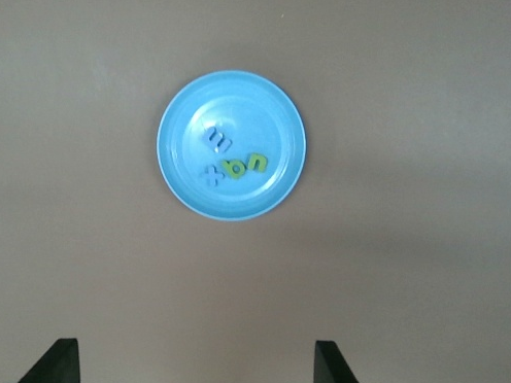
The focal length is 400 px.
what's the side-to-side gap from the fingers to the blue plate near [248, 105]
Report lengths in cm. Answer in JSON. Use signs: + is right.
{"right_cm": 4.6}

Quick check: fingertips to the blue plate near [248, 105], along the approach axis, how far, in cm? Answer in JSON.
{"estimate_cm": 39.6}

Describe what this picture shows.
A round blue plate holding a few small blue and green letter-like pieces sits on a plain greyish-brown surface, with two dark gripper fingers at the bottom edge.

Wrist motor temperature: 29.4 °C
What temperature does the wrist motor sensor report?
The wrist motor sensor reports 29.4 °C.

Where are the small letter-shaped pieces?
On the blue plate.

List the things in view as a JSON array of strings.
["blue plate", "blue letter-like pieces", "green letter-like pieces", "dark gripper fingers", "greyish-brown surface"]

